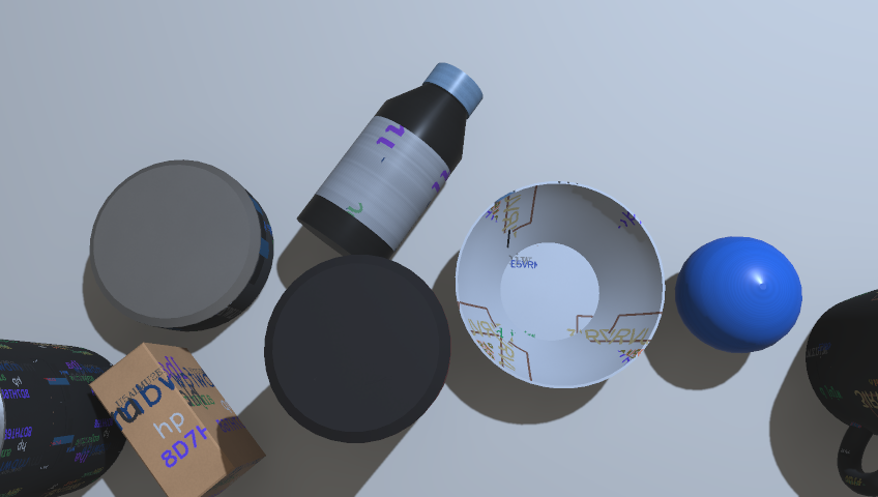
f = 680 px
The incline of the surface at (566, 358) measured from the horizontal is 53 degrees.
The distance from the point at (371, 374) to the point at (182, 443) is 11.6 cm.
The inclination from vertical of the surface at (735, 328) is 42 degrees.
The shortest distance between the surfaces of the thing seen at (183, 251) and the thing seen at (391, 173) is 1.8 cm.
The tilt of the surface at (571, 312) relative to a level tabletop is 0 degrees.
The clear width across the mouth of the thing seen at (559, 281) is 9.8 cm.
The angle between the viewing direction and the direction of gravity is 11 degrees.
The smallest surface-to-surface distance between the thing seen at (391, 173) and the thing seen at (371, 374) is 0.7 cm.
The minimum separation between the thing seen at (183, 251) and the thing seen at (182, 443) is 0.8 cm.
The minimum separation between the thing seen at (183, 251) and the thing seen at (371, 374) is 4.2 cm.
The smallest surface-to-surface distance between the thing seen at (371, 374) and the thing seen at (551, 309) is 0.9 cm.
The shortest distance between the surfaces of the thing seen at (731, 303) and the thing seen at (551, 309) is 0.9 cm.
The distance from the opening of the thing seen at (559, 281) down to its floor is 3.3 cm.
